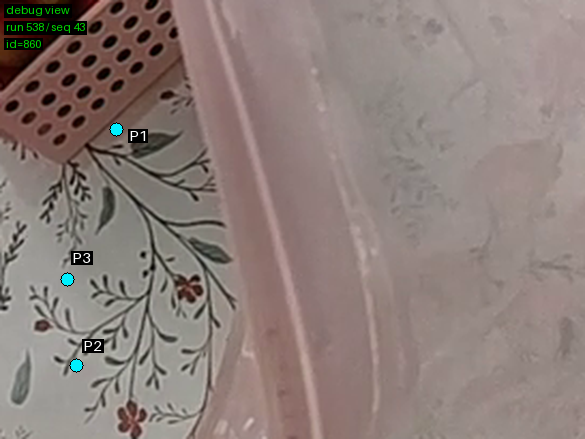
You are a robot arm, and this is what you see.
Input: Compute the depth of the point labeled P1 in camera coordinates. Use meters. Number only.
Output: 0.413
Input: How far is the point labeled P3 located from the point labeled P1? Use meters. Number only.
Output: 0.091
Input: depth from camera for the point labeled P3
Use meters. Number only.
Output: 0.392
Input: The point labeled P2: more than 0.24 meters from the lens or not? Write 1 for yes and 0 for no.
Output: 1
